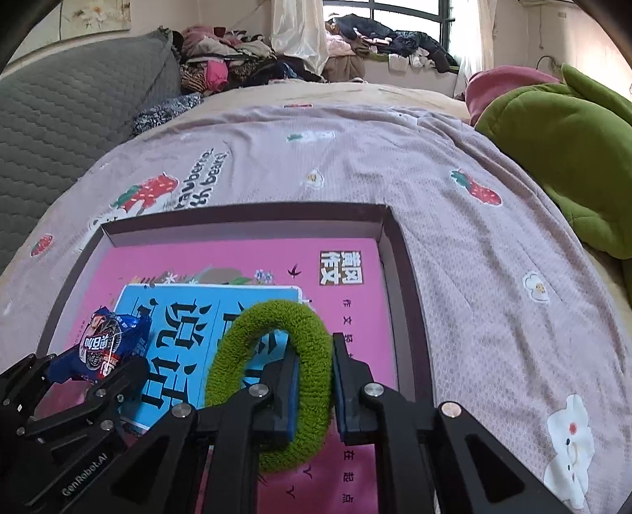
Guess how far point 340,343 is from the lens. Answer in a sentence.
From the lens, point 340,343 is about 100 millimetres away.
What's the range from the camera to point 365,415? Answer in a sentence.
The image puts point 365,415 at a depth of 64 millimetres.
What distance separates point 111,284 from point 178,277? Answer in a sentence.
Going straight from point 111,284 to point 178,277 covers 84 millimetres.
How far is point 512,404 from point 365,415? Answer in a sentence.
Point 512,404 and point 365,415 are 126 millimetres apart.
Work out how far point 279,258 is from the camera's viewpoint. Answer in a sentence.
Relative to the camera, point 279,258 sits at a depth of 193 millimetres.
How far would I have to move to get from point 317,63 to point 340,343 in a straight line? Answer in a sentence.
The Euclidean distance from point 317,63 to point 340,343 measures 2145 millimetres.
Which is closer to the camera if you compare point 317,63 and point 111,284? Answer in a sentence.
Comparing point 317,63 with point 111,284, the nearer to the camera is point 111,284.
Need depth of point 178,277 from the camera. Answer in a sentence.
By my estimate, point 178,277 is 185 millimetres from the camera.
